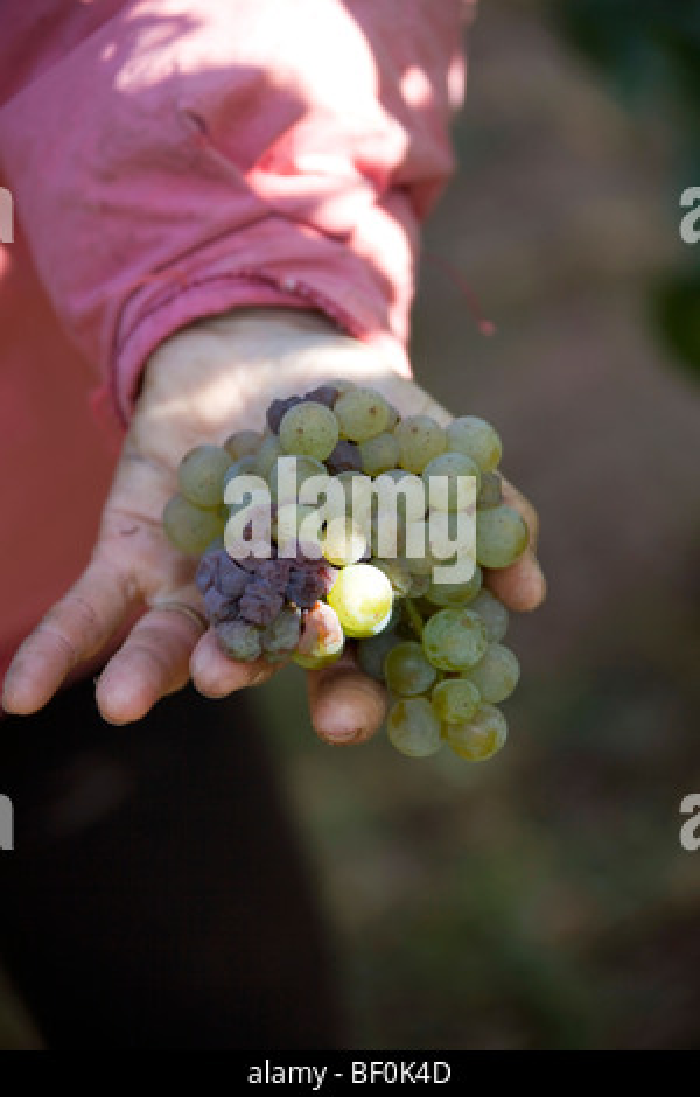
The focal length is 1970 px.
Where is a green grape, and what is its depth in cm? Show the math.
Pixel: (362, 601)
Edge pixels: (355, 566), (367, 636)
Size in pixels = √((367 - 355)² + (636 - 566)²) = 71 px
Actual size ≈ 1.5 cm
Distance from the camera = focal length × actual size / size in pixels = 1970 × 1.5 / 71 = 41.6 cm
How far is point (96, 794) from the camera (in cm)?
52.9
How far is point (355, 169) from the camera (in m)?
0.49
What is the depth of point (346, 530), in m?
0.42
